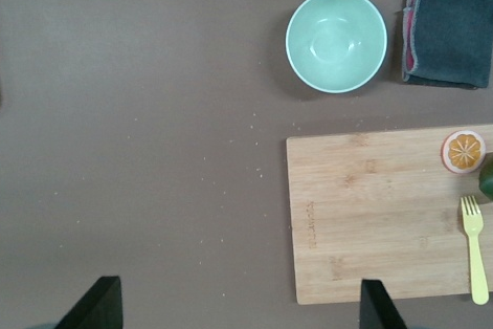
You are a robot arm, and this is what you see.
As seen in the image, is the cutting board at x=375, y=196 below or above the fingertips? above
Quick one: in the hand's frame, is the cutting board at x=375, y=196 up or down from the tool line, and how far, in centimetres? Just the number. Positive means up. -5.8
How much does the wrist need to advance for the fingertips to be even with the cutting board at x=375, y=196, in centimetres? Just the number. 37.4
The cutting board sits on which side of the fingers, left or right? right
